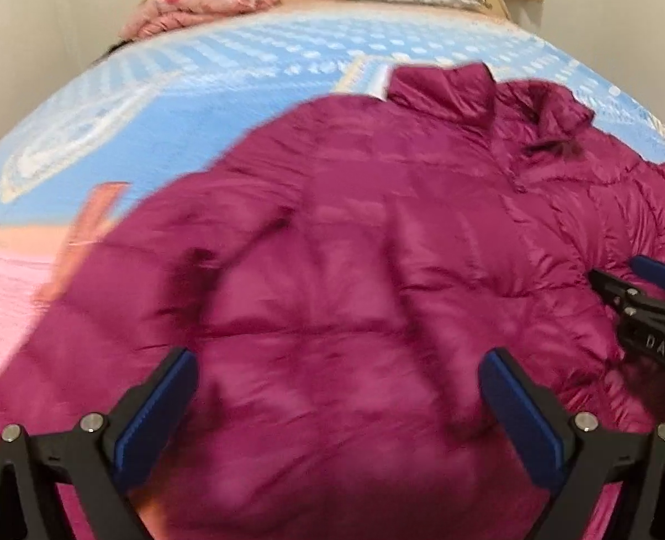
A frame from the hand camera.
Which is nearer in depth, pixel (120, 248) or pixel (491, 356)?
pixel (491, 356)
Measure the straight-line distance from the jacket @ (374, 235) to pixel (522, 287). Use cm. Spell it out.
eight centimetres
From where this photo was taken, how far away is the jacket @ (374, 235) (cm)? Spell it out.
seventeen centimetres
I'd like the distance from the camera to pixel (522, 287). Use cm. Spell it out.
fifteen centimetres
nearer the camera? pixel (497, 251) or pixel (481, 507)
pixel (481, 507)
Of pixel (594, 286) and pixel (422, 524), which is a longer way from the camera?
pixel (594, 286)
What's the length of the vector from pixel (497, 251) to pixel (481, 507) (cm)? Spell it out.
thirteen centimetres
